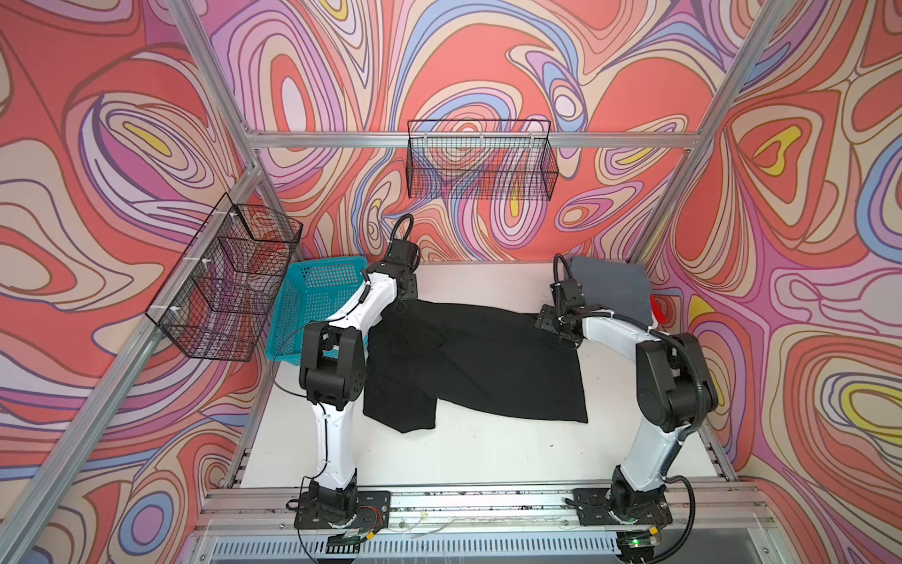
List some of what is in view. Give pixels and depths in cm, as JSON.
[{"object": "aluminium frame crossbar", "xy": [255, 140], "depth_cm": 91.1}, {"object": "red folded t shirt", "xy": [661, 317], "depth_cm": 105.8}]
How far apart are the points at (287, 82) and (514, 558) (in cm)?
118.5
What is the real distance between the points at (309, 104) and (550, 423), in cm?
101.9
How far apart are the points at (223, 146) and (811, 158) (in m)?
1.274
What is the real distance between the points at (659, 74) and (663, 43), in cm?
6.8
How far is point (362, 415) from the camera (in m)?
0.887
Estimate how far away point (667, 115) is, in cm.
91.4
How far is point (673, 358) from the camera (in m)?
0.559
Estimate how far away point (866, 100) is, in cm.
56.8
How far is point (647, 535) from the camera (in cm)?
71.9
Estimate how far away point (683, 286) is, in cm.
101.3
